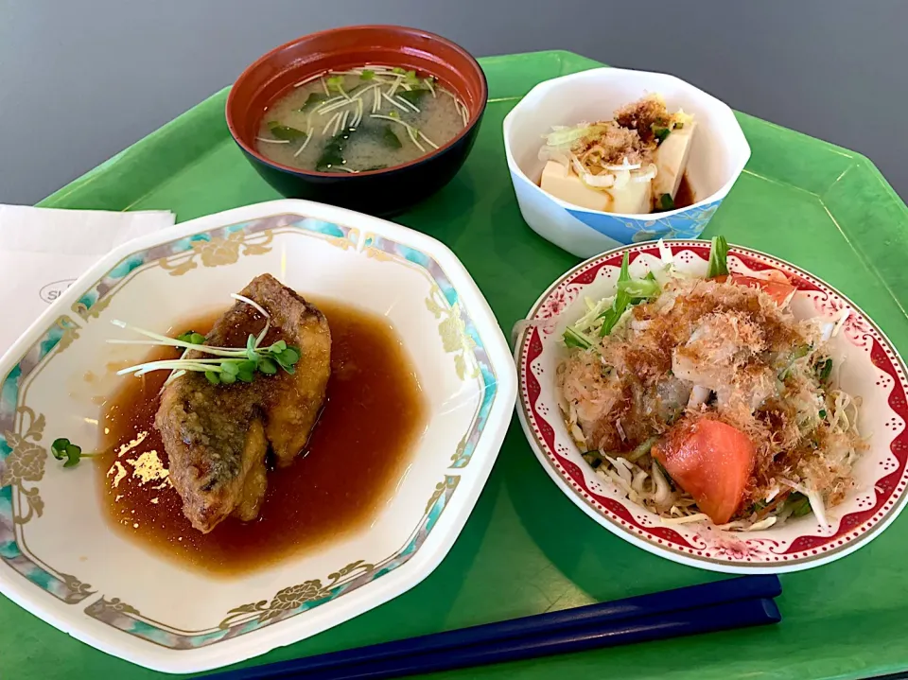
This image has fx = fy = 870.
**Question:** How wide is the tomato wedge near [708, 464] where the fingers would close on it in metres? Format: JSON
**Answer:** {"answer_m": 0.037}

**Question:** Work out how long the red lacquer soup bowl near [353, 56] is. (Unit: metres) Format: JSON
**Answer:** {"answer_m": 0.121}

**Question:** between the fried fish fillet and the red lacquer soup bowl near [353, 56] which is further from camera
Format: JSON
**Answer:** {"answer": "red lacquer soup bowl"}

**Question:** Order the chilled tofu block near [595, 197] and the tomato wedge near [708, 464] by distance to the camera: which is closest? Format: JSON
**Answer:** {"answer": "tomato wedge"}

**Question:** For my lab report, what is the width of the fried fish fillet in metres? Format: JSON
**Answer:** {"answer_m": 0.054}

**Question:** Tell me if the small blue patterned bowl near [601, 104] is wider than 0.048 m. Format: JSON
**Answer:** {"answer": true}

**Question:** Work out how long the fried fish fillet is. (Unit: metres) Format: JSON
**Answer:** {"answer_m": 0.094}

